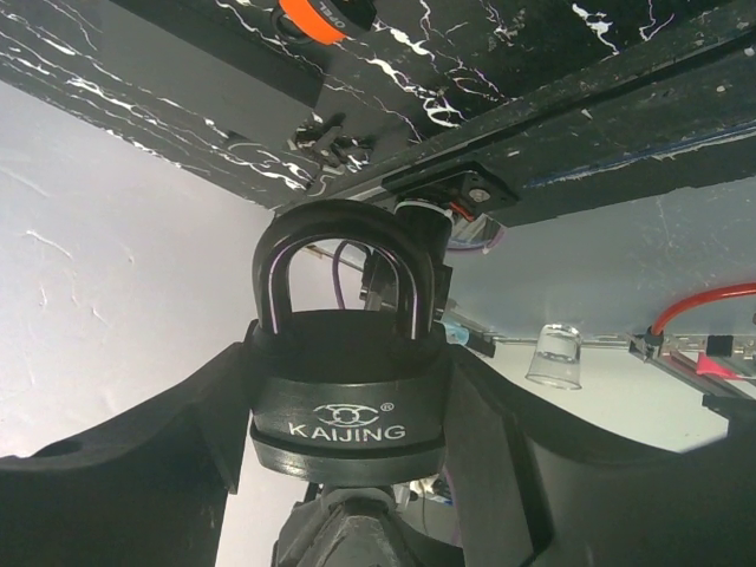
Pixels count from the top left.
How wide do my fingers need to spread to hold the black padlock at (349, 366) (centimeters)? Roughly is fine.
5
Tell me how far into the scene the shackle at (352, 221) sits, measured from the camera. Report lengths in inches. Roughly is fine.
4
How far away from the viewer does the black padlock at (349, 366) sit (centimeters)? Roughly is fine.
12
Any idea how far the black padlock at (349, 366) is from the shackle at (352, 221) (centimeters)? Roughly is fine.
4
